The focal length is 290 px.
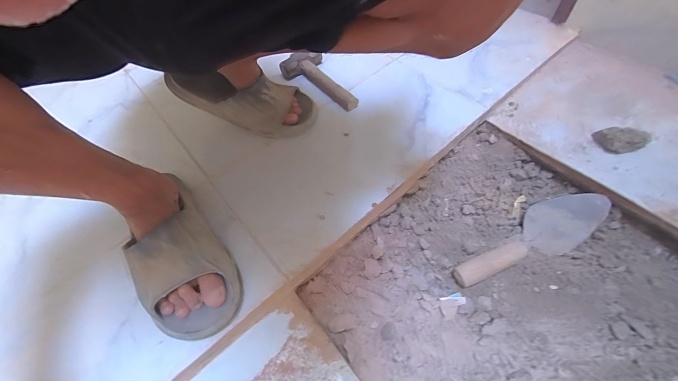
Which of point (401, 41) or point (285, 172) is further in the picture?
point (285, 172)

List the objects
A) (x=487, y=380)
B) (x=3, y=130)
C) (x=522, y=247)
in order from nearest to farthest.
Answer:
(x=3, y=130) < (x=487, y=380) < (x=522, y=247)

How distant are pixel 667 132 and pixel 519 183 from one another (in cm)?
25.6

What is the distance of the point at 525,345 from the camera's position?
1.313 ft

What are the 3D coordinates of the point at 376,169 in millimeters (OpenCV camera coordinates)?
(68, -37, 522)

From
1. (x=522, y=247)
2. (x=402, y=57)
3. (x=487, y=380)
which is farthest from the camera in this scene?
(x=402, y=57)

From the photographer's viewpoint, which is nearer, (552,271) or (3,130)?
(3,130)

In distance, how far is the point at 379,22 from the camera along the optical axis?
0.282 metres

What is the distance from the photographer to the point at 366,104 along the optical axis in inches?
24.82

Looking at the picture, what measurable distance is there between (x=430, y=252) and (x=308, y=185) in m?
0.241

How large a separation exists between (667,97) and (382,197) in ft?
2.138

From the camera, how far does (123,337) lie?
0.403 meters

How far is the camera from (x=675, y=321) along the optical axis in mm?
404

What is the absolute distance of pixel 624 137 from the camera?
478 mm

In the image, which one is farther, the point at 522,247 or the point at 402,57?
the point at 402,57

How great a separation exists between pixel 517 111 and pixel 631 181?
22.4cm

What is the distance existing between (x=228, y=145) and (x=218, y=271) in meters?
0.284

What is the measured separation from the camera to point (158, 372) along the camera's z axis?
1.238 ft

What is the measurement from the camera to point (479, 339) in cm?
40.4

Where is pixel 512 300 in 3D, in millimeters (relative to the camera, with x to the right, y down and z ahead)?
(261, 166, 430)

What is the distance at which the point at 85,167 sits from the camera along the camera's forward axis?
0.294 meters

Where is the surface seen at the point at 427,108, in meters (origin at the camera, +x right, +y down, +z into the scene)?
(0.183, -0.170, 0.593)

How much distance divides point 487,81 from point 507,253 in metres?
0.388
